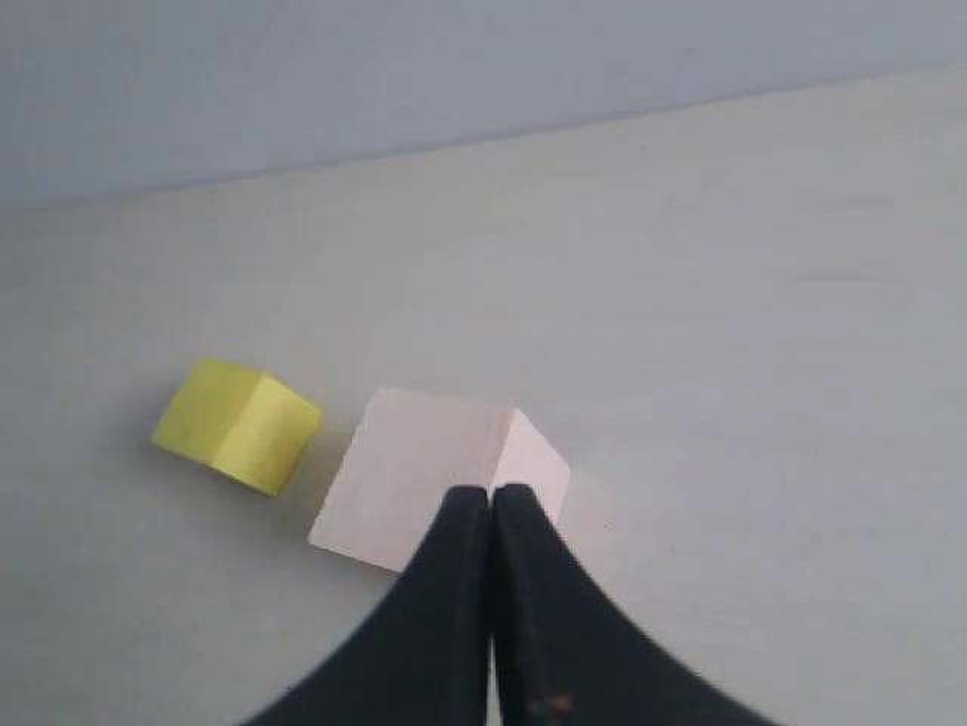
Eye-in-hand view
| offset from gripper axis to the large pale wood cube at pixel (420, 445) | 2.6 cm left and 9.1 cm down |
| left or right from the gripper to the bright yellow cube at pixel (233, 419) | Left |
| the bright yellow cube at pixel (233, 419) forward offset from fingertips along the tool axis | 28.2 cm |
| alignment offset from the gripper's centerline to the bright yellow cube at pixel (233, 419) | 13.9 cm left and 12.0 cm down |
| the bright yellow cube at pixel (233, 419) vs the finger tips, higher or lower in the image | Higher |
